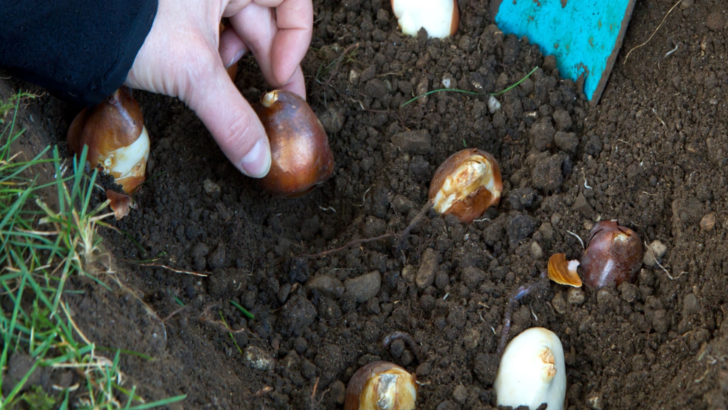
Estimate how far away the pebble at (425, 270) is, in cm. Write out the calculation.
Opposite edges: (432, 248), (420, 288)
True size ≈ 2.1 cm
Size in pixels = √((432 − 420)² + (288 − 248)²) = 42 px
Focal length ≈ 1430 px
Depth = focal length × true size ÷ size in pixels = 1430 × 2.1 ÷ 42 = 71.5 cm
